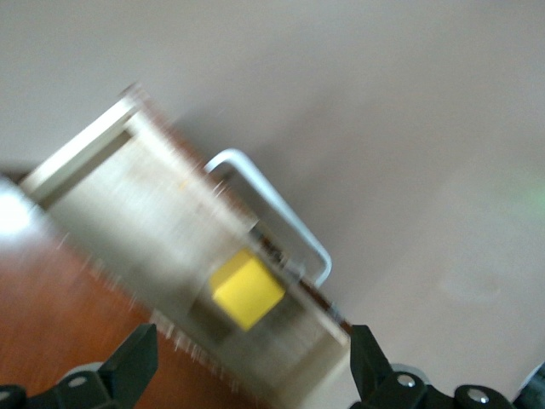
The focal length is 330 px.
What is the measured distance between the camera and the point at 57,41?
0.38 m

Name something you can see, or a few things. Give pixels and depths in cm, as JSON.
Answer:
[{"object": "block", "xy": [247, 290], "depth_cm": 29.7}, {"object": "handle", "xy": [274, 207], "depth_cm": 47.5}]

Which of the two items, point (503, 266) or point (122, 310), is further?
point (503, 266)

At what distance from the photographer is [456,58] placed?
53.2cm

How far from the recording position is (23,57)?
0.37 metres

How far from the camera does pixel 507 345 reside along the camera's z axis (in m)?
0.64

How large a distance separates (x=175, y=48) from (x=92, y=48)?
0.10m

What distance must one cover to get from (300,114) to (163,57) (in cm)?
19.4

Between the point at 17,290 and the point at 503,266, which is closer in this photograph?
the point at 17,290

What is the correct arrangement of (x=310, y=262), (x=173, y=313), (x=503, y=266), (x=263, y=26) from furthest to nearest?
(x=503, y=266) → (x=310, y=262) → (x=263, y=26) → (x=173, y=313)

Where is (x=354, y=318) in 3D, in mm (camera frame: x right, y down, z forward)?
(129, 179, 536)

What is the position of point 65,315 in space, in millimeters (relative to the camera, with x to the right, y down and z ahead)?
(-142, 73, 222)

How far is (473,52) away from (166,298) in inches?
23.49

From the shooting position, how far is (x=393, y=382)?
0.10 meters

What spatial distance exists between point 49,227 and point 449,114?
570 mm

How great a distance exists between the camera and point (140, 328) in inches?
5.63

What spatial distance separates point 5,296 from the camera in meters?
0.21

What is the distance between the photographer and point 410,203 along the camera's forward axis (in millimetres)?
541
